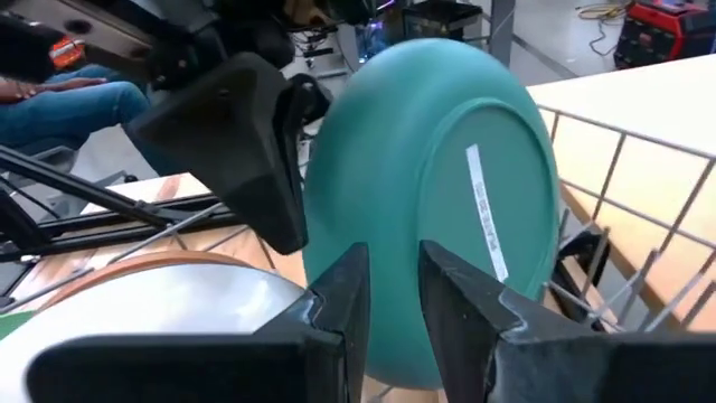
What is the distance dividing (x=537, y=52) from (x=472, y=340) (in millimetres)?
3166

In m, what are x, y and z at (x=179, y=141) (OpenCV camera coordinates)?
(-0.075, -0.025, 0.156)

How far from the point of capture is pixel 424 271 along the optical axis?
9.9 cm

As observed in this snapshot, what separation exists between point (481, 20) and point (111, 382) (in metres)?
2.38

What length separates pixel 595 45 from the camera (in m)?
2.62

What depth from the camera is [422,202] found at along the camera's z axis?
15.2 cm

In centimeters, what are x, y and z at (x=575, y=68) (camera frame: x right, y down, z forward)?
(148.0, -87.0, 238.3)

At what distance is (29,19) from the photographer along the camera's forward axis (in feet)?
0.34

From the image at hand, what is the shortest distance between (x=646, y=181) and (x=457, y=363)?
0.54 meters

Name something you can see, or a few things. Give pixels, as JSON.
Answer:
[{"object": "teal bowl", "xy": [448, 190]}]

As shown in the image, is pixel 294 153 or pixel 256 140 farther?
pixel 294 153

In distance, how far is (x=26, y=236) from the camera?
1.853 feet

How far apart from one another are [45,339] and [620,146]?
0.45 m

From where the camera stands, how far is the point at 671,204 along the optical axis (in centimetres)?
43.6

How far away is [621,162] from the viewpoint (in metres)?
0.51

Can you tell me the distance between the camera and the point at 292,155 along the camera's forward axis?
178 mm

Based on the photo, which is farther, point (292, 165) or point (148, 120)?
point (292, 165)

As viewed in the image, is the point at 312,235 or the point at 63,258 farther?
the point at 63,258
